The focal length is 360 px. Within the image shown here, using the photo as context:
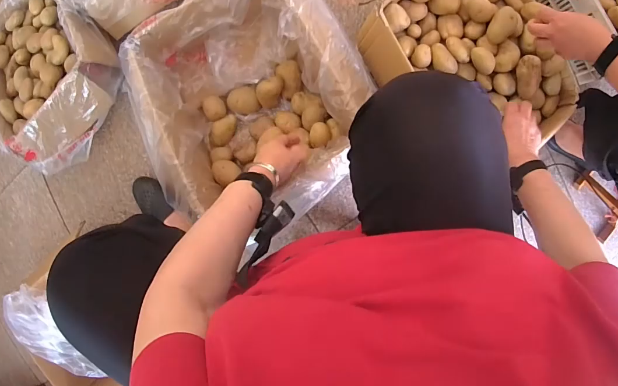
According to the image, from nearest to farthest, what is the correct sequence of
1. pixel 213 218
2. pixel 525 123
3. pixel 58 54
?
pixel 213 218
pixel 525 123
pixel 58 54

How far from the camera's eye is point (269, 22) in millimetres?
658

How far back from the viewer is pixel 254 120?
752mm

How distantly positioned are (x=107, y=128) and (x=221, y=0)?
466 millimetres

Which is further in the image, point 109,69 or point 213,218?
point 109,69

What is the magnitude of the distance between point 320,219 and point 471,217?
0.490 metres

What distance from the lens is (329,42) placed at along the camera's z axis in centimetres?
56.2

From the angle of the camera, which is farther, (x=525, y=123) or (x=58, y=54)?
(x=58, y=54)

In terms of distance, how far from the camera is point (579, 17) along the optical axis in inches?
13.62

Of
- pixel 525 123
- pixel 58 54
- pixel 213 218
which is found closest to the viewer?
pixel 213 218

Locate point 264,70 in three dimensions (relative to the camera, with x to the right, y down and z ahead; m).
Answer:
(-0.095, -0.255, 0.716)

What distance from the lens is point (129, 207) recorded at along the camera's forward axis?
818mm

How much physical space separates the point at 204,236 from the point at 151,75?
14.69 inches

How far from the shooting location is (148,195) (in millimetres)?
763

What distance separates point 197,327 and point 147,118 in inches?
17.80

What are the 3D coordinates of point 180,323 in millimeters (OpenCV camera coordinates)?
(-115, 121, 293)

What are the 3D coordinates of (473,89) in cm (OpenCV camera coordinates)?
(16.3, -9.9, 31.6)

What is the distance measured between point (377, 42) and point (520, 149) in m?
0.326

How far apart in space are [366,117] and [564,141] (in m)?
0.697

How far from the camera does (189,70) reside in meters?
0.716

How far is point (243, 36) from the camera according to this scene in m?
0.746

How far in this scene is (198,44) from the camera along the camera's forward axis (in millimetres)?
707
